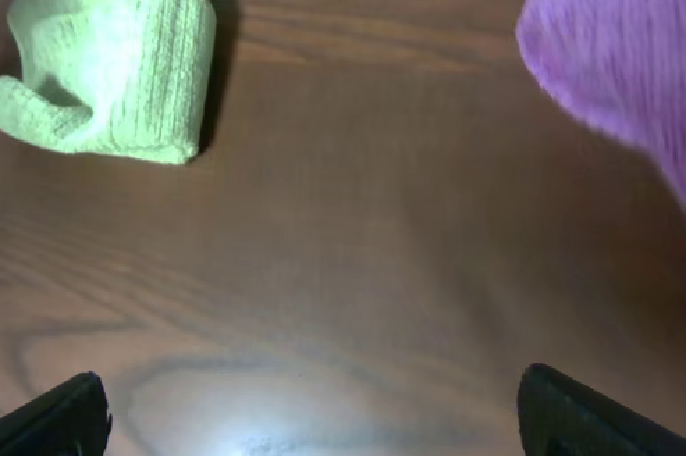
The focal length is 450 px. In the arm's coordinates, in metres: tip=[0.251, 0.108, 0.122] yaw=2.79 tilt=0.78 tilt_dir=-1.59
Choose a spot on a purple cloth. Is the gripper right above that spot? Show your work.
Purple cloth: pixel (637, 53)
Where the gripper would land: (389, 389)
Gap right in the picture ≈ 0.103 m
Gap up in the picture ≈ 0.114 m
Picture right, in the arm's axes = (cos(yaw), sin(yaw)) = (cos(2.79), sin(2.79)) = (-0.939, 0.344)
Picture up, in the arm's axes = (-sin(yaw), cos(yaw)) = (-0.344, -0.939)
Move = gap right × picture right + gap up × picture up = 0.103 × (-0.939, 0.344) + 0.114 × (-0.344, -0.939) = (-0.136, -0.072) m
Goal = tip + move = (0.251, 0.108) + (-0.136, -0.072) = (0.115, 0.036) m
Distance to move = √((-0.136)² + (-0.072)²) = 0.154 m
Lined up (within 0.02 m)? 0.154 ≥ 0.02, so no
